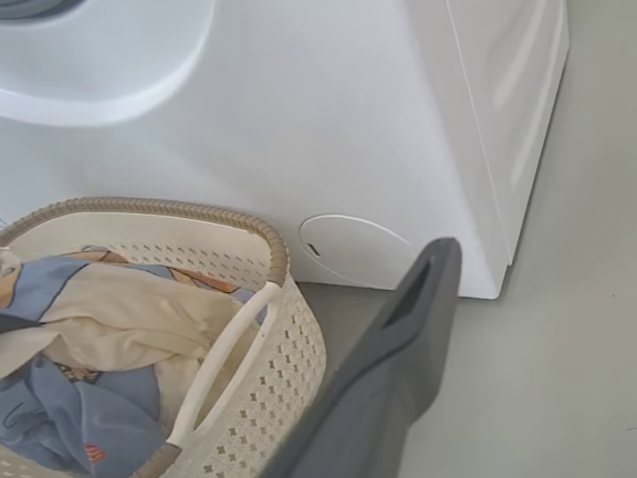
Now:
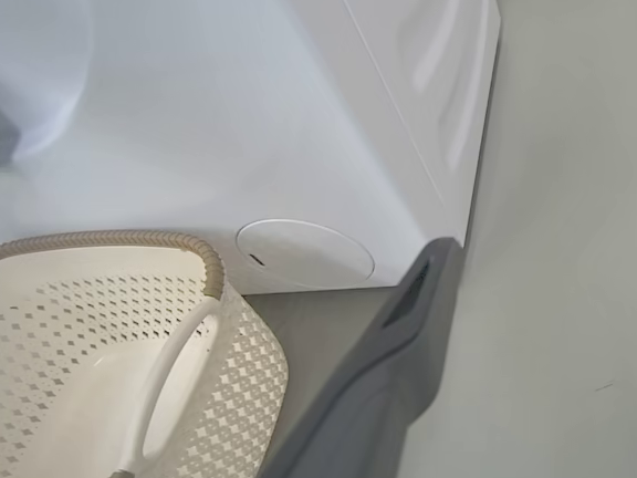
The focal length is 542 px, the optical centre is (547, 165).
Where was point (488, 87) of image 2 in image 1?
[550, 110]
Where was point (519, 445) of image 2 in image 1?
[549, 475]
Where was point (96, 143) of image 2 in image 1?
[189, 118]
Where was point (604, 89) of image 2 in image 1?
out of view
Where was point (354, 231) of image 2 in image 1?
[415, 237]
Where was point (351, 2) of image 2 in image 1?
[457, 18]
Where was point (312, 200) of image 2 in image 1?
[382, 201]
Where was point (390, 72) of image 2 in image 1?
[478, 88]
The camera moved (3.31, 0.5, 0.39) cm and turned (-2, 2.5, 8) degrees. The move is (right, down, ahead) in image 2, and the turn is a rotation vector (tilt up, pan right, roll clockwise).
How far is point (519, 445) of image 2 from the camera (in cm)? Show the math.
In image 1: (549, 475)
Lens distortion: small
Corrected for the turn = (549, 475) rotated by (2, -2.5, -8) degrees = (567, 449)
Disparity in x = 567 − 519 = 48 px
Pixels from centre = 567 − 547 = 20 px
Depth = (focal length × move right − pixels from centre × move ahead) ÷ disparity = (542 × 3.31 − 20 × 0.39) ÷ 48 = (1794.02 − 7.8) ÷ 48 = 1786.22 ÷ 48 = 37.2 cm
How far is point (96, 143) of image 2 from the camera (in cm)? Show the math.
In image 1: (189, 118)
Lens distortion: too large to triangulate
Depth ≈ 33.2 cm
